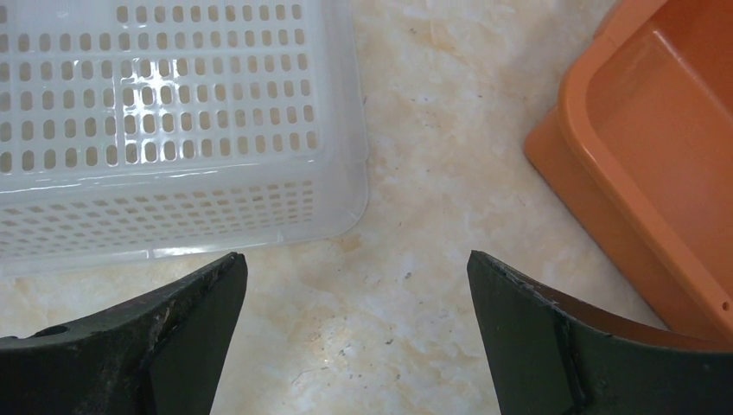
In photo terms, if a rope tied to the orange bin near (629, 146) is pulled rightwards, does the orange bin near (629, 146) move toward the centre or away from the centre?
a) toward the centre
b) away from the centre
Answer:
b
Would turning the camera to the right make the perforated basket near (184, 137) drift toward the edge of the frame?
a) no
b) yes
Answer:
b
